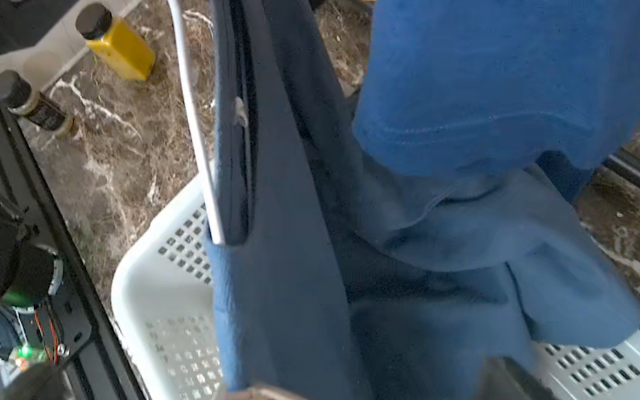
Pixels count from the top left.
From the camera's viewpoint, the closer of the spot at (32, 152) and the spot at (494, 18) is the spot at (494, 18).
The camera is separated from the spot at (156, 380) by 371mm.
Taking depth into account, the spot at (629, 352) and the spot at (32, 152) are 660mm apart.
Measured from the camera, the spot at (37, 2) is 124mm away.
Between the spot at (23, 293) and the spot at (629, 352), the lens is nearest to the spot at (629, 352).
Along the camera's viewing axis, the spot at (489, 39) is 134mm out.
As the crow flies, the spot at (489, 39) to the spot at (494, 18) is 8mm.
